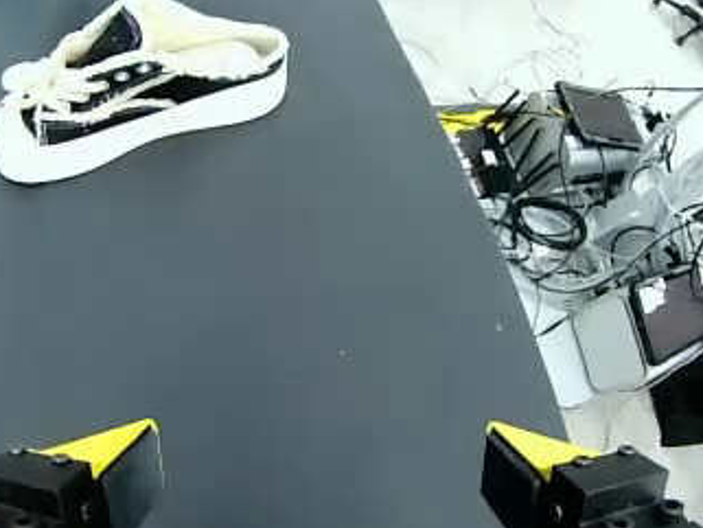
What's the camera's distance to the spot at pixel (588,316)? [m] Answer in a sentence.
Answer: The spot at pixel (588,316) has a depth from the camera of 1.034 meters.
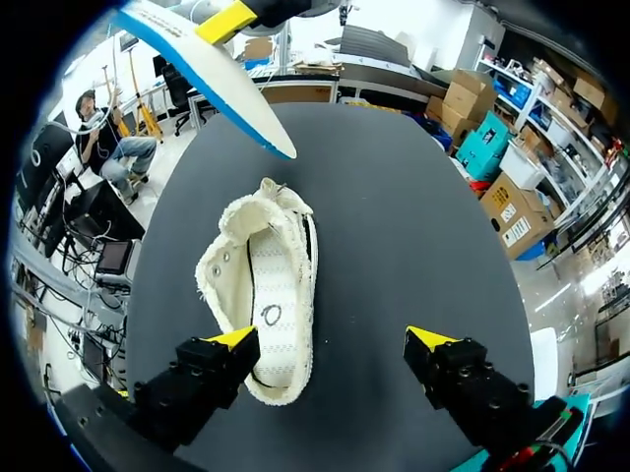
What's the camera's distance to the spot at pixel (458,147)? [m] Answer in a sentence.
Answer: The spot at pixel (458,147) has a depth from the camera of 1.403 meters.
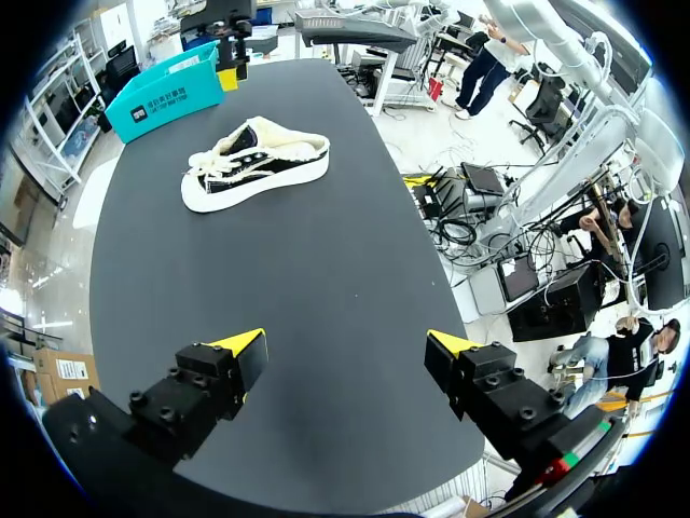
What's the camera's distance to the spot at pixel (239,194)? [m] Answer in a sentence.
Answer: The spot at pixel (239,194) has a depth from the camera of 0.324 meters.
